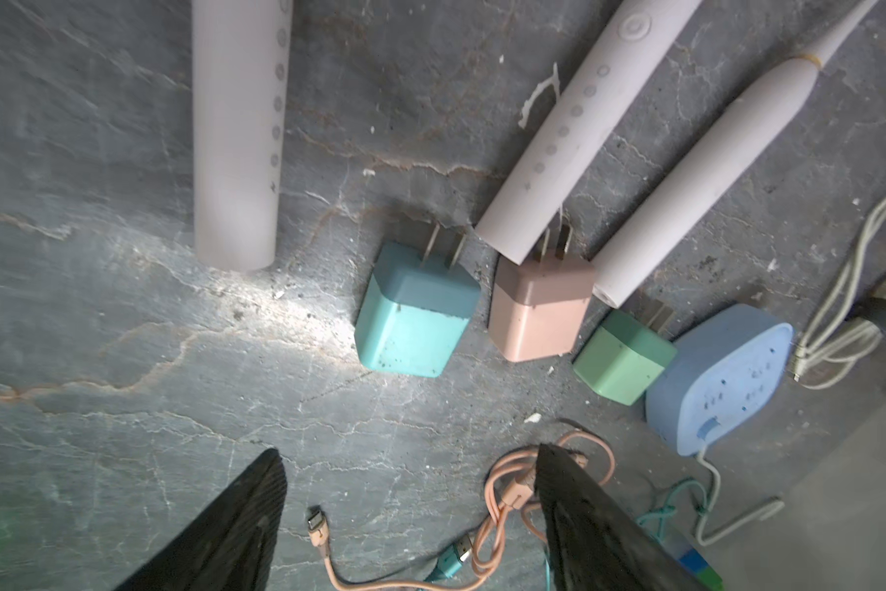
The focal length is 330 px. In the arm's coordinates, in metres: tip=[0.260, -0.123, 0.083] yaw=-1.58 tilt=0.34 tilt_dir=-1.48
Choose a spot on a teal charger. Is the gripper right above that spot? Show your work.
Teal charger: pixel (413, 312)
Where the gripper would land: (374, 364)
Gap right in the image ≈ 0.016 m
Gap up in the image ≈ 0.021 m
Image right, in the arm's axes = (cos(yaw), sin(yaw)) = (cos(-1.58), sin(-1.58)) = (-0.009, -1.000)
Image up, in the arm's axes = (-sin(yaw), cos(yaw)) = (1.000, -0.009)
Move = gap right × image right + gap up × image up = 0.016 × (-0.009, -1.000) + 0.021 × (1.000, -0.009) = (0.021, -0.016) m
Goal = tip + move = (0.260, -0.123) + (0.021, -0.016) = (0.281, -0.139) m
Length of the move = √(0.021² + (-0.016)²) = 0.026 m
Lined up (within 0.02 m)? 0.026 ≥ 0.02, so no
